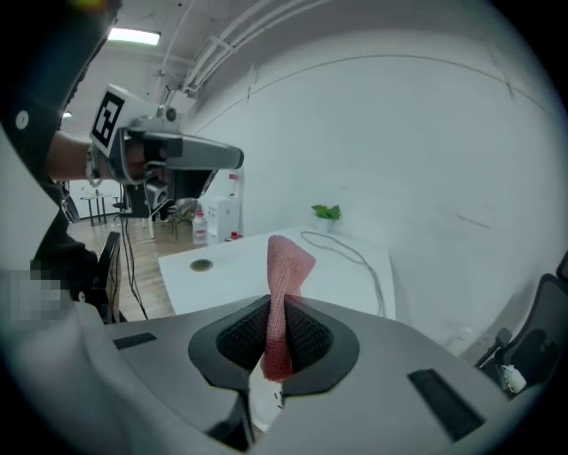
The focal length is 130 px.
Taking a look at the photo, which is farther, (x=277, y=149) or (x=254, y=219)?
(x=254, y=219)

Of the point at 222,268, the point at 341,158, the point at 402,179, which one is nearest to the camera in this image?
the point at 222,268

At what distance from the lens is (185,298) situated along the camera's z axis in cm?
22.7

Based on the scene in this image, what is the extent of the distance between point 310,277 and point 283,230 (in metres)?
0.451

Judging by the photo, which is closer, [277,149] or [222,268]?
[222,268]

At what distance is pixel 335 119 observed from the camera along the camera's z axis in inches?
29.30

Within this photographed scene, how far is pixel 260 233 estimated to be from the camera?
1.351 m

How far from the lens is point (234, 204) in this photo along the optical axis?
1.431 m

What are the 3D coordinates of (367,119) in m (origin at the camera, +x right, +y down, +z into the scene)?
(0.531, -0.686, 0.624)

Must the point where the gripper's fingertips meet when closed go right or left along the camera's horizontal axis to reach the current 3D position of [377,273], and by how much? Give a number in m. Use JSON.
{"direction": "right", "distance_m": 0.357}

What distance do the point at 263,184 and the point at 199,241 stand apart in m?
1.572

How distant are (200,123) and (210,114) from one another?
487mm

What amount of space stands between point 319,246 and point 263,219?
788 mm

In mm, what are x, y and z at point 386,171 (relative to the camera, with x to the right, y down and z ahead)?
(602, -332, 639)

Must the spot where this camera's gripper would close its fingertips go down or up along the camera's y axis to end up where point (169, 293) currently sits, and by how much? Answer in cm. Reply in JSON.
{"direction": "down", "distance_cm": 8.8}

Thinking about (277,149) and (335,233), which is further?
(277,149)

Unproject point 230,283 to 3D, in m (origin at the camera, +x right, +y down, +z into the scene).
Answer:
(-0.131, 0.135, 0.307)

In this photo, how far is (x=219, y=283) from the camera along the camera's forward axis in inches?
11.64

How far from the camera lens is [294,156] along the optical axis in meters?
0.991

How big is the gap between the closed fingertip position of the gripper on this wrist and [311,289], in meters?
0.258

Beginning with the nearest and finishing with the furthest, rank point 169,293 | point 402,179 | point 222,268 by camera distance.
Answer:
1. point 169,293
2. point 222,268
3. point 402,179

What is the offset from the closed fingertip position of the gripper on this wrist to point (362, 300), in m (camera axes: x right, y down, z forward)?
(0.211, 0.133, 0.186)

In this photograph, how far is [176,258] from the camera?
35.0 cm

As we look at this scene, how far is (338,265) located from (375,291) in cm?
16.0

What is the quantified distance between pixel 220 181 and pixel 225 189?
10.2 cm

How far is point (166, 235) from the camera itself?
2.173 m

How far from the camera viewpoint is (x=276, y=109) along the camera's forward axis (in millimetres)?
1002
